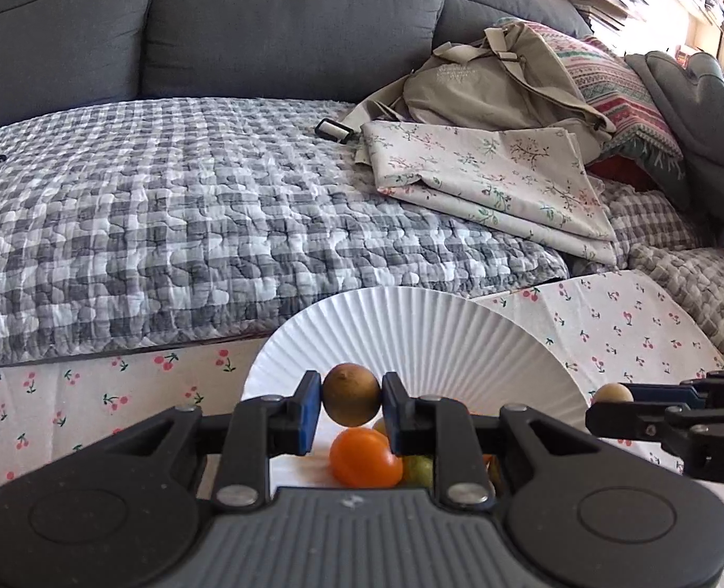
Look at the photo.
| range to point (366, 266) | 12.1 inches |
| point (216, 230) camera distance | 11.1 inches |
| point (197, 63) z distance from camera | 22.3 inches |
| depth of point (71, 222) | 9.6 inches |
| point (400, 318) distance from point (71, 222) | 10.6 inches |
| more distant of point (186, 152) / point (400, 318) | point (186, 152) |
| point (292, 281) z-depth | 11.4 inches |
